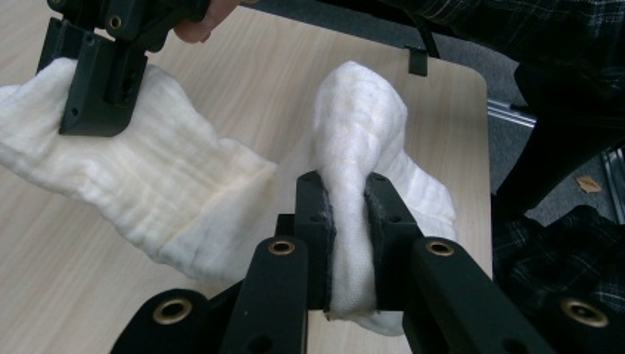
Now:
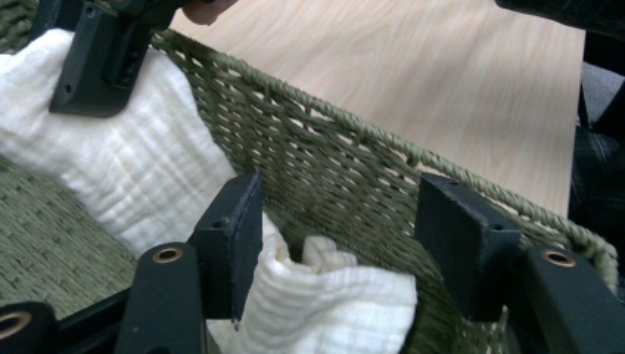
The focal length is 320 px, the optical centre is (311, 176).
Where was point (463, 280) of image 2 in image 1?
on the gripper
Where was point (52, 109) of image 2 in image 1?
moved
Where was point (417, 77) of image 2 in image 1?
hidden
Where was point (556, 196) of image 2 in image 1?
out of view
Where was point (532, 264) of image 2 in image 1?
on the gripper
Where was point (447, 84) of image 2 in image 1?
hidden
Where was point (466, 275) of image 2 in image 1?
on the gripper
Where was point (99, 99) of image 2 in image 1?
on the gripper
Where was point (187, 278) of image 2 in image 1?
on the gripper
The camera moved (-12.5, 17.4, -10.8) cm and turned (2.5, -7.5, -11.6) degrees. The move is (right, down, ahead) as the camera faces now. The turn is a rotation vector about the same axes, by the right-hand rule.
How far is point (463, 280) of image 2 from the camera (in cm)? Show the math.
In image 1: it moves with the camera, so can't triangulate
Depth: about 7.6 cm
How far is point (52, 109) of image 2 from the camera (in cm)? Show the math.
In image 1: it moved, so can't triangulate
Depth: about 10.8 cm
